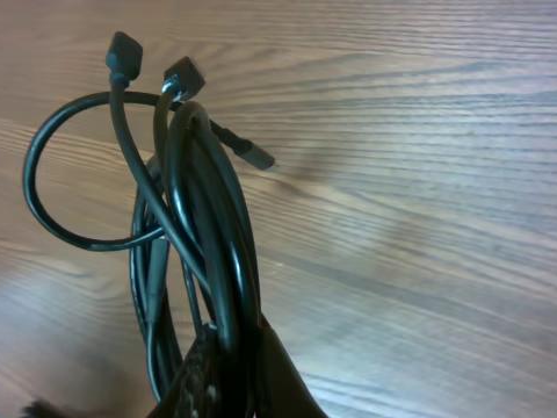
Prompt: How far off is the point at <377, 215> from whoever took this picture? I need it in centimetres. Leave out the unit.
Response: 33.6

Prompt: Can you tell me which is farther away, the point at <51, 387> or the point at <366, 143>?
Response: point at <51, 387>

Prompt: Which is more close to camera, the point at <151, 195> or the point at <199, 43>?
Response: point at <151, 195>

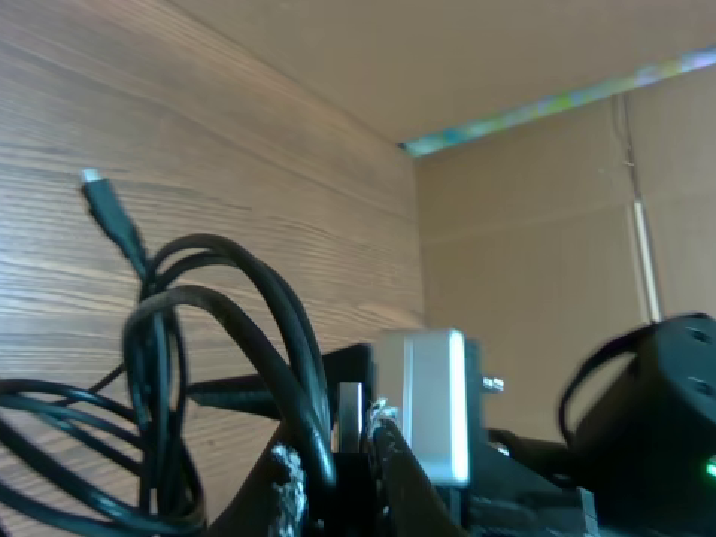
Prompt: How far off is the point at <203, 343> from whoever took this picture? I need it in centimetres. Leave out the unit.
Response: 60.5

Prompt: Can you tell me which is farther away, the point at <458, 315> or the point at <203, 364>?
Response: point at <458, 315>

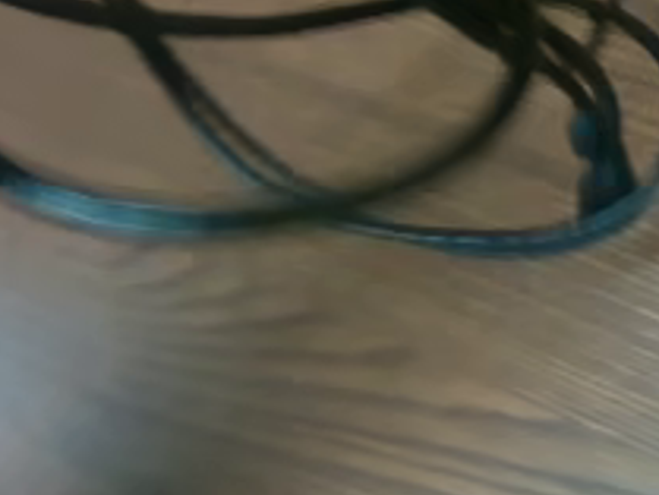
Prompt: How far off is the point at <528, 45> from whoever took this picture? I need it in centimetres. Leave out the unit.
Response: 39.0

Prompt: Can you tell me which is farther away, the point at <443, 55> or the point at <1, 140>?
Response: point at <1, 140>

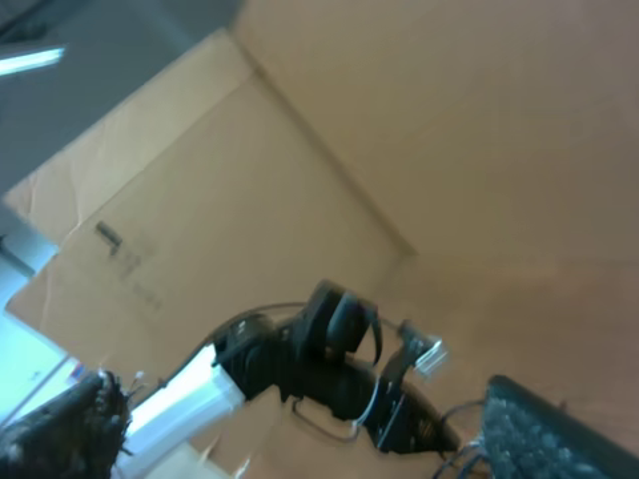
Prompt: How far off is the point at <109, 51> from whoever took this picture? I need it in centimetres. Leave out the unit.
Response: 368.6

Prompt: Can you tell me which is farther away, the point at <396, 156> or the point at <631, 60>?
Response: point at <396, 156>

